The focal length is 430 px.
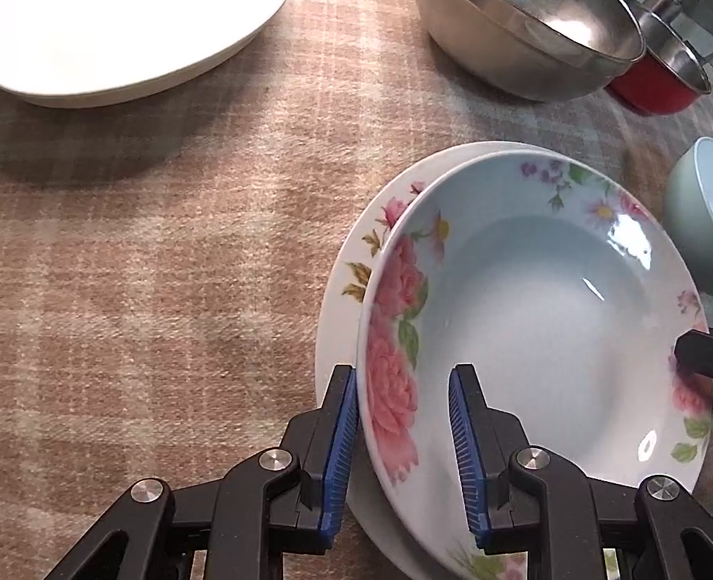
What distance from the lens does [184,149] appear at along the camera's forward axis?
6.60 inches

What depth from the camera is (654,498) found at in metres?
0.058

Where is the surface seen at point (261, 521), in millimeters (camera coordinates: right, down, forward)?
(-17, 40, 65)

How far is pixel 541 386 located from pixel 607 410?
0.040m

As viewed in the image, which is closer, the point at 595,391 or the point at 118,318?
the point at 118,318

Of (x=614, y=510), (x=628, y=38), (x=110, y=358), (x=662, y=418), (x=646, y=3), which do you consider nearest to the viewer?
(x=614, y=510)

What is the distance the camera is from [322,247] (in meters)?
0.170

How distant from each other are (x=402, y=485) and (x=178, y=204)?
0.132m

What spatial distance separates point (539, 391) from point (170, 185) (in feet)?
0.570

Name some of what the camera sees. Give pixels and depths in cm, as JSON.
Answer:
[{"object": "checked cloth", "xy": [97, 255], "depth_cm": 14.8}]

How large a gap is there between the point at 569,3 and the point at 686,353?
23.0 centimetres

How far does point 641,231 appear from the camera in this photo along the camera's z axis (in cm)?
17.0

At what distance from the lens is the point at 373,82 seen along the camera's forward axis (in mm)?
202

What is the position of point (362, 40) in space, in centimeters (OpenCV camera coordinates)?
(0.0, -13.8, 21.1)

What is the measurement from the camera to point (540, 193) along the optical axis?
0.164 metres

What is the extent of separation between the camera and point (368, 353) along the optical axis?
0.122m

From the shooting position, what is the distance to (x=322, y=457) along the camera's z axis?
8.2 cm

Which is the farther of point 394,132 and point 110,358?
point 394,132
